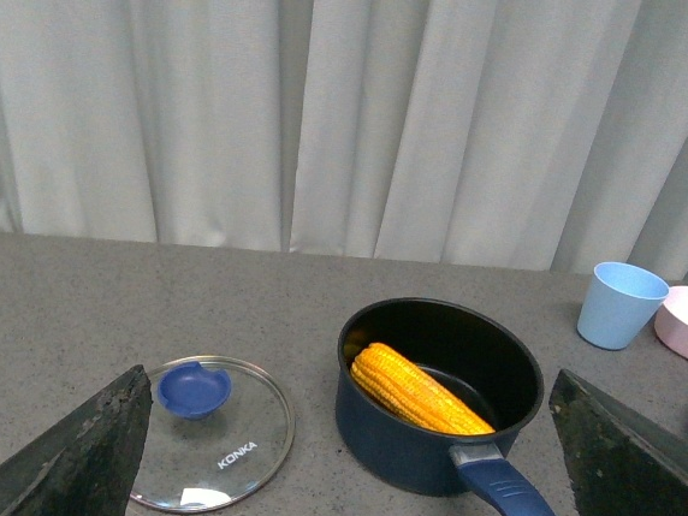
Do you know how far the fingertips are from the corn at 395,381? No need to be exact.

Roughly 33 centimetres

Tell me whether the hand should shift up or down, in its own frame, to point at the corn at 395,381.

Down

